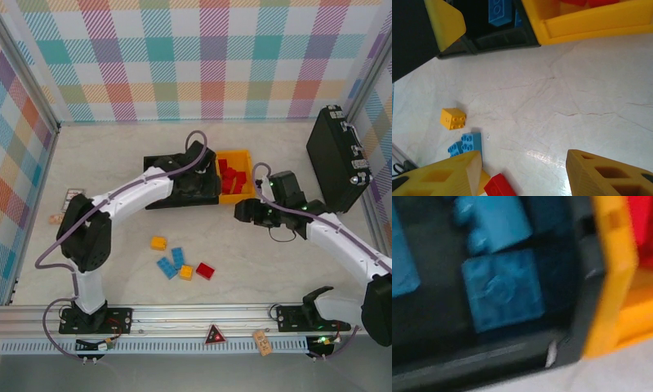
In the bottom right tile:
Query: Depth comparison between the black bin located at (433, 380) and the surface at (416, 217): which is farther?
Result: The surface at (416, 217).
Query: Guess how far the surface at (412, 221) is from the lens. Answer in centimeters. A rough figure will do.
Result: 19 centimeters.
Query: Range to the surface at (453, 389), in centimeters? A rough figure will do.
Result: 16 centimeters.
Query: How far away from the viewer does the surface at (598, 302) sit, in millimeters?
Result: 146 millimeters.
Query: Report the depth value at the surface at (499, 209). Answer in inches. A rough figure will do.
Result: 7 inches.
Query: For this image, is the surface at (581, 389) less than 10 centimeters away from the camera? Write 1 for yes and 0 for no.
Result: 0
